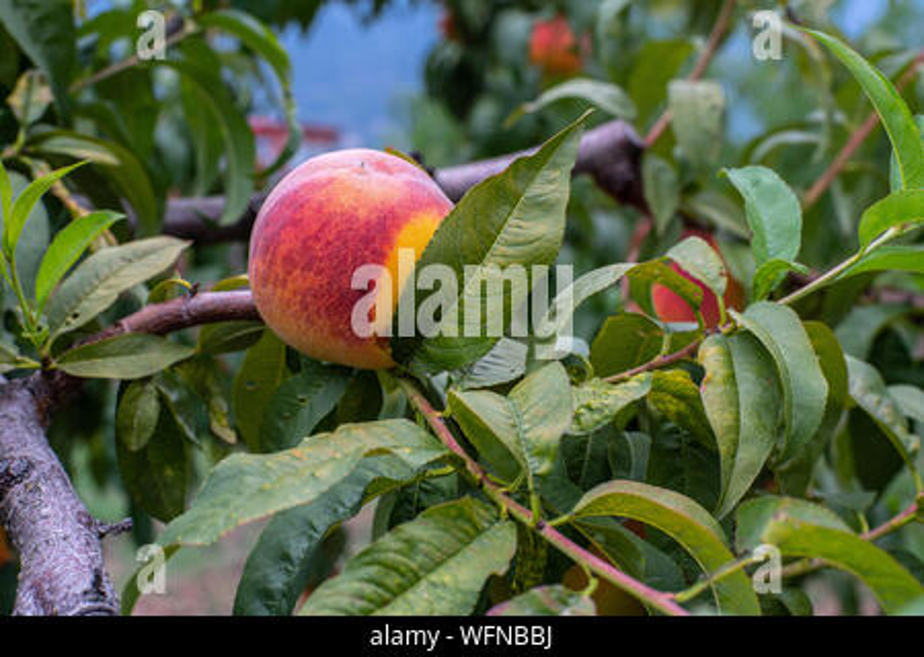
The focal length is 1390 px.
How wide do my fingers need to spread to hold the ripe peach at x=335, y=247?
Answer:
Approximately 77mm.
